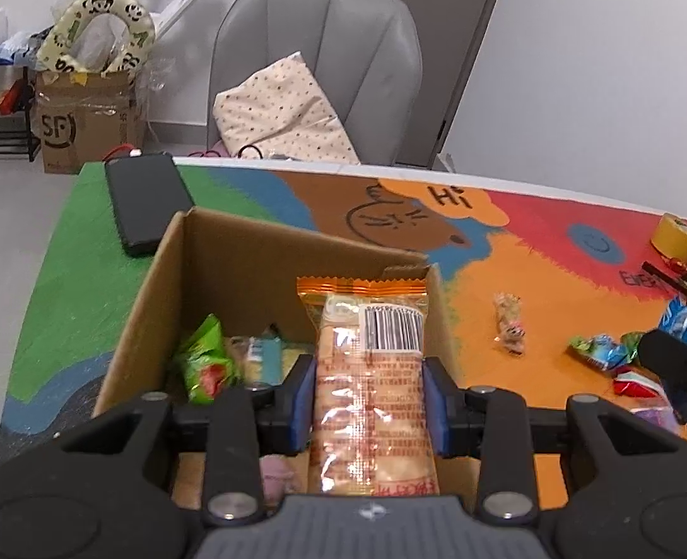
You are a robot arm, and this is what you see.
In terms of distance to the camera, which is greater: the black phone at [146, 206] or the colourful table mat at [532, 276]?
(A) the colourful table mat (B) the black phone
(A) the colourful table mat
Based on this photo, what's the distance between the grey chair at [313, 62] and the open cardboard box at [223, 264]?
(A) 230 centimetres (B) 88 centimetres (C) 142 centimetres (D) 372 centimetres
(B) 88 centimetres
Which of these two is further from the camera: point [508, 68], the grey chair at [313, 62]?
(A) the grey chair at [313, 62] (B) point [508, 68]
(B) point [508, 68]
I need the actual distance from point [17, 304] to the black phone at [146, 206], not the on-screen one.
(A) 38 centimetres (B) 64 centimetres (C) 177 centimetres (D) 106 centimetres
(D) 106 centimetres
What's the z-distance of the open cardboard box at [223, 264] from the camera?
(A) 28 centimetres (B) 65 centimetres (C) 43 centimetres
(A) 28 centimetres
